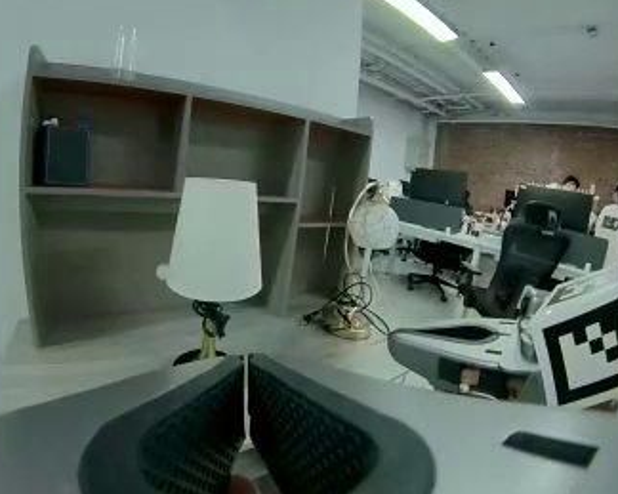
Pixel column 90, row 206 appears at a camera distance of 53.1 centimetres.
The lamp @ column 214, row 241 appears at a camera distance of 39.2 centimetres.
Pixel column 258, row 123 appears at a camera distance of 74.4 centimetres.
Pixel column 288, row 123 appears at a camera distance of 72.2 centimetres.
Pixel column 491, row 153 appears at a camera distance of 523.5 centimetres.
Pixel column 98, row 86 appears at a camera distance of 40.1 centimetres.
